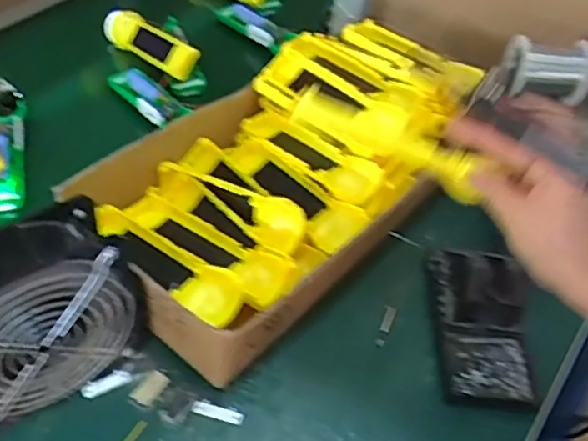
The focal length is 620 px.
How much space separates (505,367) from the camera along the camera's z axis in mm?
546

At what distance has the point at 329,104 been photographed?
0.655m

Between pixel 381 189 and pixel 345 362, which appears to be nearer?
pixel 345 362

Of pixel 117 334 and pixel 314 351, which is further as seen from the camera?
pixel 314 351

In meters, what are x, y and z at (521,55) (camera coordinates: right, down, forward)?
(0.239, -0.174, 0.690)

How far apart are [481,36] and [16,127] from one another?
22.93 inches

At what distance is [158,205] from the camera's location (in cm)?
58.7

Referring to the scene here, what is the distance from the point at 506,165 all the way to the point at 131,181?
13.34 inches

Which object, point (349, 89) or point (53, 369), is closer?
point (53, 369)

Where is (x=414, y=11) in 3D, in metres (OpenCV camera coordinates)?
(0.151, -0.266, 0.820)

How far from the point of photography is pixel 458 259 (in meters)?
0.566

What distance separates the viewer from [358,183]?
0.599 metres

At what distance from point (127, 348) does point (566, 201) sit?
0.344 metres

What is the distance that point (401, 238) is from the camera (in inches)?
25.56

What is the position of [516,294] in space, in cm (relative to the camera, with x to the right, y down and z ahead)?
(18.3, 6.2, 53.0)

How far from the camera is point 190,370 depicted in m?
0.504

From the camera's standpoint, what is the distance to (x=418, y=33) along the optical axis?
2.843 feet

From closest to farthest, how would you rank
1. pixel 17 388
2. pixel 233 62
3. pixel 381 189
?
pixel 17 388, pixel 381 189, pixel 233 62

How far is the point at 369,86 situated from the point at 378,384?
0.322 metres

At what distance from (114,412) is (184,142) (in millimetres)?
281

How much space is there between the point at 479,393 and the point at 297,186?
0.252m

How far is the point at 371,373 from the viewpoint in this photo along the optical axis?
53.8 centimetres

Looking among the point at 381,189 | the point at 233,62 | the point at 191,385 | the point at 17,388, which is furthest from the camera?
the point at 233,62
